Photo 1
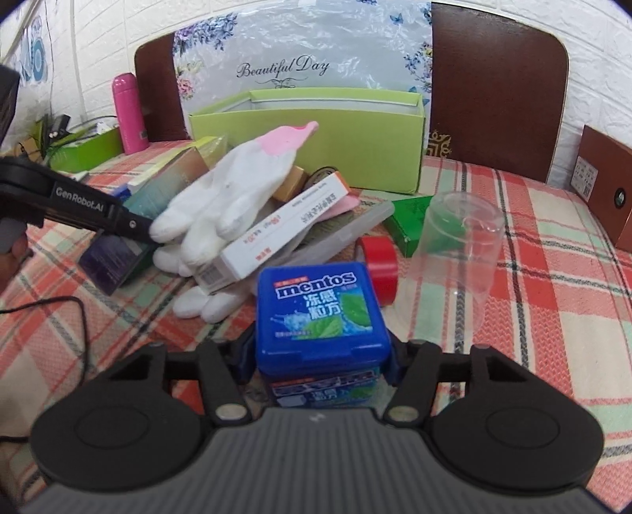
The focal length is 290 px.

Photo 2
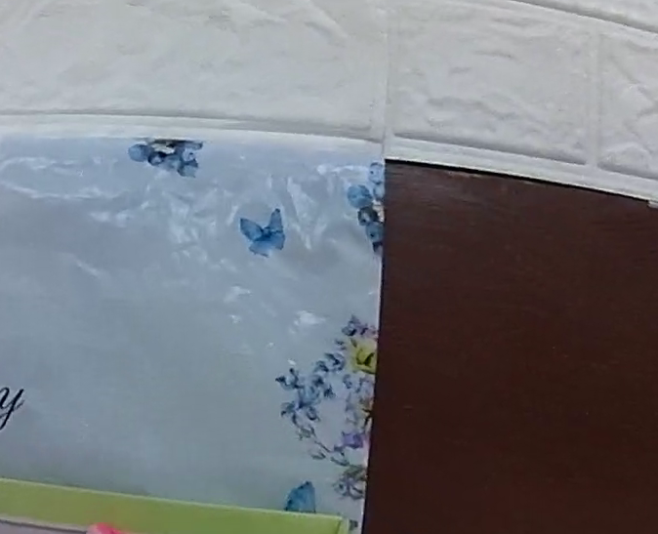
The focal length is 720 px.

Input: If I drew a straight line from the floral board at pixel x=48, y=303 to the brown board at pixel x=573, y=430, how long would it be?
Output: From the floral board at pixel x=48, y=303 to the brown board at pixel x=573, y=430 it is 9.5 in.
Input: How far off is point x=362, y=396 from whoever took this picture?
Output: Point x=362, y=396 lies at roughly 12.2 in from the camera.
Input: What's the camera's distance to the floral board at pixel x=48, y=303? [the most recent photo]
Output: In camera coordinates, the floral board at pixel x=48, y=303 has a depth of 12.0 in.
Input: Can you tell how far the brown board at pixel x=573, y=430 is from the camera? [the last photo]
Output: The brown board at pixel x=573, y=430 sits 12.2 in from the camera.
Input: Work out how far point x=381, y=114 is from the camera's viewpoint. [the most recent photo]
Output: From the lens, point x=381, y=114 is about 13.1 in away.
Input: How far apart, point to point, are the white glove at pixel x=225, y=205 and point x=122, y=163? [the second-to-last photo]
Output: The vector from the white glove at pixel x=225, y=205 to point x=122, y=163 has a length of 19.0 in.
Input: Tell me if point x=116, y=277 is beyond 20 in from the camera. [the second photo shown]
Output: No.
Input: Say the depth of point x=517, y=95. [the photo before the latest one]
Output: Relative to the camera, point x=517, y=95 sits at a depth of 11.9 in.
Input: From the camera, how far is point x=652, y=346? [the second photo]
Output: The camera depth at point x=652, y=346 is 12.3 in.
